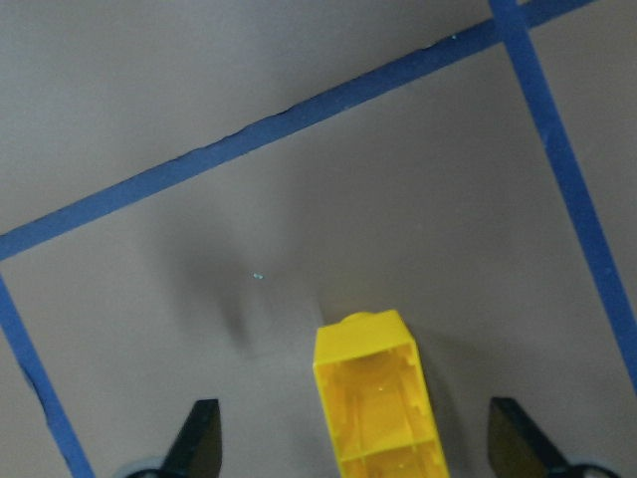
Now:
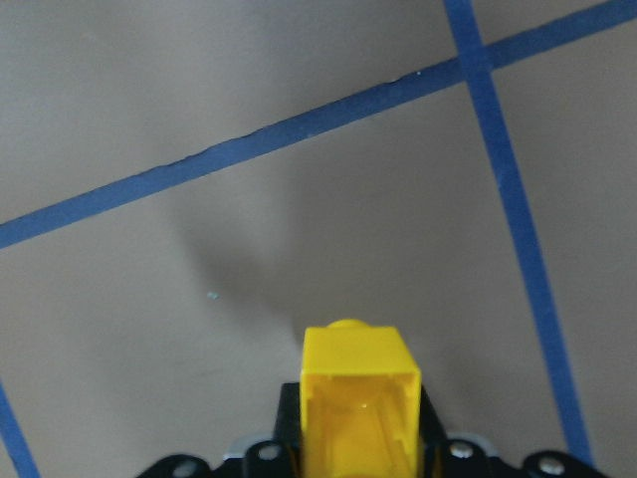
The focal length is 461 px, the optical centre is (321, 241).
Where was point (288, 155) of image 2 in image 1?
[326, 130]
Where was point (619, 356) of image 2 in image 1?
out of view
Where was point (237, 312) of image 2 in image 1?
[284, 293]
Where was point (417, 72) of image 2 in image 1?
[452, 36]
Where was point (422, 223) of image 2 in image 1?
[468, 190]
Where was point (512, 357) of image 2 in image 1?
[572, 323]
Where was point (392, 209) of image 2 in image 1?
[436, 177]
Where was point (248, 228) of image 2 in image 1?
[290, 207]
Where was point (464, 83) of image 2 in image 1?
[501, 43]
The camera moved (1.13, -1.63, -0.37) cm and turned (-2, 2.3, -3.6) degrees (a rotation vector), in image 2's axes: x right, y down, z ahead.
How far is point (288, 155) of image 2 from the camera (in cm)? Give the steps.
Same point in image 1: (326, 130)
Lens distortion: small
Without the rotation = (326, 130) rotated by (2, -2.3, 3.6) degrees = (315, 113)
Disparity in y = 113 − 155 = -42 px
Pixels from centre = 113 − 241 = -128 px
Depth = (focal length × move down − pixels from centre × move ahead) ÷ disparity = (461 × (-1.63) − (-128) × (-0.37)) ÷ (-42) = (-751.43 − 47.36) ÷ (-42) = -798.79 ÷ (-42) = 19.0 cm
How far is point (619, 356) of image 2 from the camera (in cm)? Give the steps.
Same point in image 1: out of view, so can't triangulate
Estimated depth ≈ 19.8 cm
